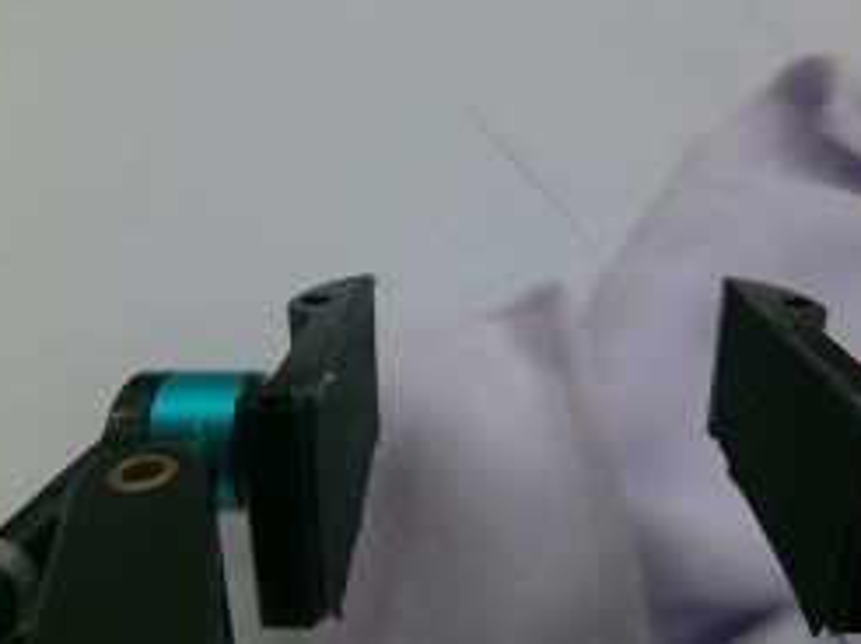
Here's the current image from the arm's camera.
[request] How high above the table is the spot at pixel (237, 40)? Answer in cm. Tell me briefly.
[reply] Its height is 0.0cm.
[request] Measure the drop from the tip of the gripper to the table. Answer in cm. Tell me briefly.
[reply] I'd estimate 4.8cm.
